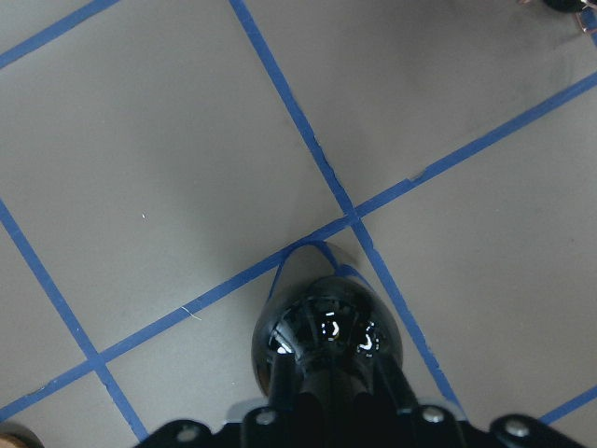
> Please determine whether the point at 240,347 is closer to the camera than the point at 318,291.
no
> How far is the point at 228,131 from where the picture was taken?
The point at 228,131 lies at roughly 343 millimetres from the camera.
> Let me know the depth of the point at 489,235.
The distance between the lens and the point at 489,235 is 357 millimetres.
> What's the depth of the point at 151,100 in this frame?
The depth of the point at 151,100 is 339 millimetres.
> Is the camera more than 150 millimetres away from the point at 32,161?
yes
